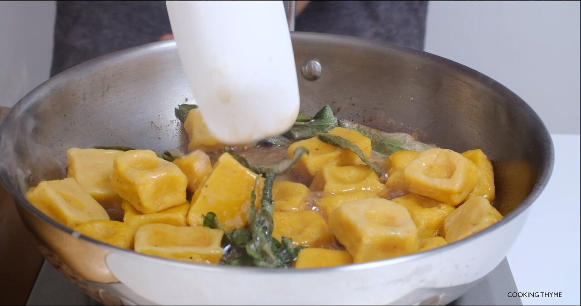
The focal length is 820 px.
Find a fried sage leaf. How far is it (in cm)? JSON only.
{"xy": [386, 139], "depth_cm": 43.1}
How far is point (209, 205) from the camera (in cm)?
34.7
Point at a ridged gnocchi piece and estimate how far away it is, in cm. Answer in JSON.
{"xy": [375, 230], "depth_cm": 30.8}
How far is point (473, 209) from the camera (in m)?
0.342
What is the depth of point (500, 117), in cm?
38.5
